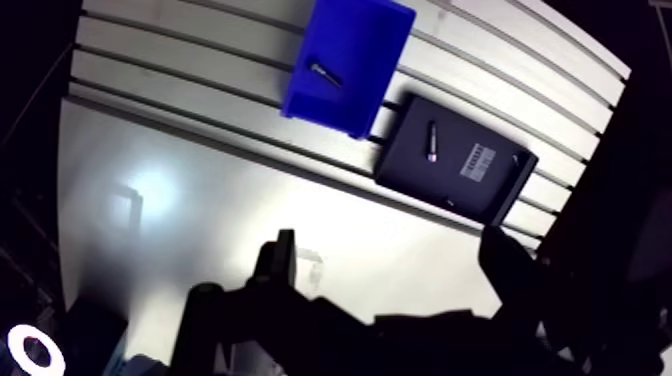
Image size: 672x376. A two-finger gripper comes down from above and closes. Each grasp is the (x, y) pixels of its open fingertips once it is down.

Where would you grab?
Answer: [[499, 168], [541, 163]]

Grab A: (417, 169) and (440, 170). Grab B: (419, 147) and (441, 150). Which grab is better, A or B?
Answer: B

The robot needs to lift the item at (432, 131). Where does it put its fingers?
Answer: [[419, 140], [443, 141]]

